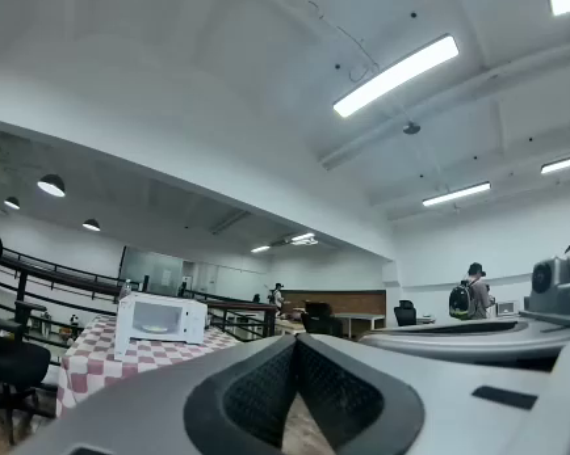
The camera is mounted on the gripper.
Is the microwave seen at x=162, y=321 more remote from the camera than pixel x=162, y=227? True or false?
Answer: false
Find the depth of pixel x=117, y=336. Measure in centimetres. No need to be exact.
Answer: 59cm
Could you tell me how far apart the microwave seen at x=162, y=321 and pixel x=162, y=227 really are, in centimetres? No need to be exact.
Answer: 565cm
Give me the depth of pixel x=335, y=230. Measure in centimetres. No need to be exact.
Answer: 332cm
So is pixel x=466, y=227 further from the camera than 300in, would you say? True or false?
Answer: false
